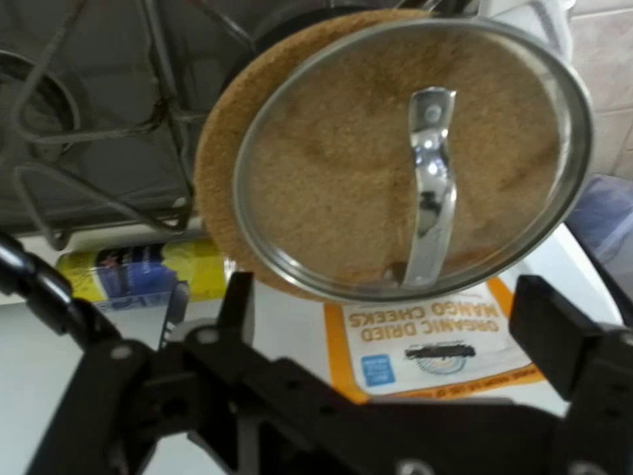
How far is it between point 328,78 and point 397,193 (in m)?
0.075

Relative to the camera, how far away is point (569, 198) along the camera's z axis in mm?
242

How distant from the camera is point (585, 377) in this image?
9.6 cm

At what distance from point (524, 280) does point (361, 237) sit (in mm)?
120

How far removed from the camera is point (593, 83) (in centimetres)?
135.8

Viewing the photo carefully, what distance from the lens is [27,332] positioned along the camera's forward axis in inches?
17.47

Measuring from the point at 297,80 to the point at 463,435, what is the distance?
5.87 inches

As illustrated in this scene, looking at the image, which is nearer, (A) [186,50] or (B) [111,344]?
(B) [111,344]

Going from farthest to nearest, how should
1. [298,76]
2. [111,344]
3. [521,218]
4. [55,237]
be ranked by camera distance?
1. [55,237]
2. [521,218]
3. [298,76]
4. [111,344]

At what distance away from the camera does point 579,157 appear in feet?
0.750

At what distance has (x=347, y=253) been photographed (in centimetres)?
27.7

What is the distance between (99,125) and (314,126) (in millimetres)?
211

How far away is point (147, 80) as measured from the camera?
13.02 inches

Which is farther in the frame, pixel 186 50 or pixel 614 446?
pixel 186 50

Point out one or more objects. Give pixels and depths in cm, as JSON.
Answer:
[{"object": "arched metal handle", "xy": [434, 185], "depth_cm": 21.8}, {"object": "round brown coaster", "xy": [215, 151], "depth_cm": 21.7}]

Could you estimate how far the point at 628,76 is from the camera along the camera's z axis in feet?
4.444

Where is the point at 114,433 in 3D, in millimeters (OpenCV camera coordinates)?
(-35, 34, 83)

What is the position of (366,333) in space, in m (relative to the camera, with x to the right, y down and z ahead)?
(0.034, 0.066, 0.332)
